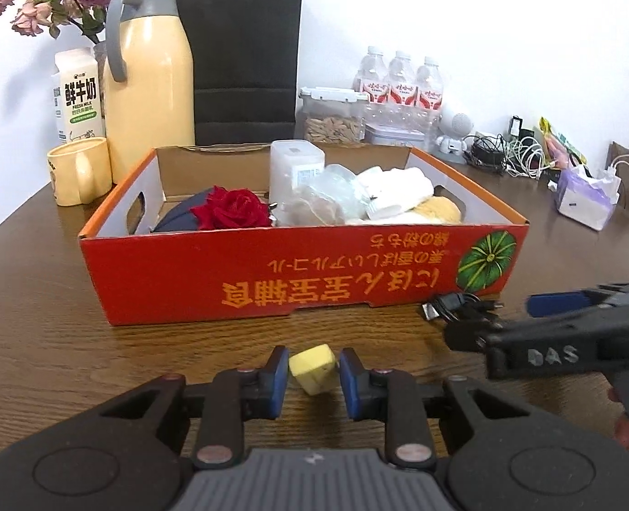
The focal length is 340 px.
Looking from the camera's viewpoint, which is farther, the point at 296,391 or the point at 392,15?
the point at 392,15

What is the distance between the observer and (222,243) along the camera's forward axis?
191 millimetres

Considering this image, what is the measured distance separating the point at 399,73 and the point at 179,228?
0.609 m

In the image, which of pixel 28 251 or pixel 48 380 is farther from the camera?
pixel 28 251

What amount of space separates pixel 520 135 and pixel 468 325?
775mm

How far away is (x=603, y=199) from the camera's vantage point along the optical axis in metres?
0.439

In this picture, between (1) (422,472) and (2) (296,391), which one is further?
(2) (296,391)

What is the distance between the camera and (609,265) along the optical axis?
1.168 ft

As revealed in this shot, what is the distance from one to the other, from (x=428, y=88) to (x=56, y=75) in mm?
725

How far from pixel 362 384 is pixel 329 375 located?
56 millimetres

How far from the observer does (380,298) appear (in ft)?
0.803

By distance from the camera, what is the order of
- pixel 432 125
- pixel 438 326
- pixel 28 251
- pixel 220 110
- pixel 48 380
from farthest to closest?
pixel 432 125, pixel 220 110, pixel 28 251, pixel 438 326, pixel 48 380

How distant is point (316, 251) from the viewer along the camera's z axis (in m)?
0.209

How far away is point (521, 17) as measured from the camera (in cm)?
58.7

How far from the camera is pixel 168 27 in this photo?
370mm

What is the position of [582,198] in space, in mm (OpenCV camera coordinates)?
(479, -109, 465)

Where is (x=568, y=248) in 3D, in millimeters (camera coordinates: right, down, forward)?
(358, -14, 383)

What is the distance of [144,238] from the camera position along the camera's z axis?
0.178m

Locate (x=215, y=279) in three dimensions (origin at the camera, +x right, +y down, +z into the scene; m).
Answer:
(-0.061, 0.015, 0.204)

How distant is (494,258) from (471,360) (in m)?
0.090

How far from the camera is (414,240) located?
220 mm

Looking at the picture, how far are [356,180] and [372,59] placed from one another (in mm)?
497

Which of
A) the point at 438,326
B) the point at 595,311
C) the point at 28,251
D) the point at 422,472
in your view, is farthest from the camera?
the point at 28,251
